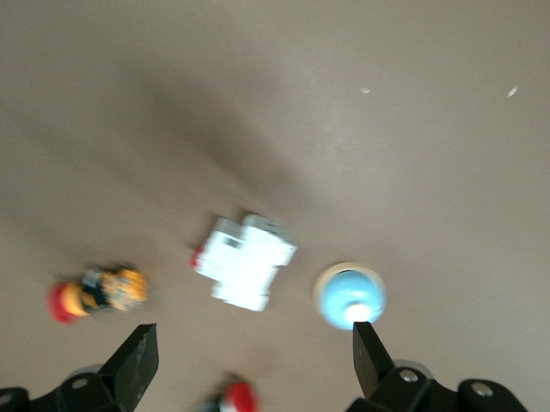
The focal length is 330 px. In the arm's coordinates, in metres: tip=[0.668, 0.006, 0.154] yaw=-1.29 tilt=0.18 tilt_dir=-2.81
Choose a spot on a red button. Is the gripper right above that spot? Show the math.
Red button: at (236, 397)
Spot straight below the gripper: (261, 235)
Offset right in the picture ~ -0.030 m
Offset up in the picture ~ -0.184 m
Picture right, in the arm's axes = (cos(yaw), sin(yaw)) = (cos(-1.29), sin(-1.29)) = (0.277, -0.961)
Picture up, in the arm's axes = (-sin(yaw), cos(yaw)) = (0.961, 0.277)
Move = offset right * picture right + offset up * picture up = -0.030 * (0.277, -0.961) + (-0.184) * (0.961, 0.277) = (-0.185, -0.022) m
New position = tip + move = (0.668, 0.006) + (-0.185, -0.022) = (0.483, -0.016) m
Length of the move = sqrt((-0.185)**2 + (-0.022)**2) = 0.186 m
Lined up (within 0.02 m)? 0.186 >= 0.02, so no
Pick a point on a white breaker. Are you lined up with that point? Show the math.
White breaker: at (245, 262)
Spot straight below the gripper: (261, 235)
Offset right in the picture ~ -0.014 m
Offset up in the picture ~ -0.024 m
Picture right, in the arm's axes = (cos(yaw), sin(yaw)) = (cos(-1.29), sin(-1.29)) = (0.277, -0.961)
Picture up, in the arm's axes = (-sin(yaw), cos(yaw)) = (0.961, 0.277)
Move = offset right * picture right + offset up * picture up = -0.014 * (0.277, -0.961) + (-0.024) * (0.961, 0.277) = (-0.027, 0.007) m
New position = tip + move = (0.668, 0.006) + (-0.027, 0.007) = (0.641, 0.013) m
Length of the move = sqrt((-0.027)**2 + 0.007**2) = 0.028 m
Lined up (within 0.02 m)? 0.028 >= 0.02, so no
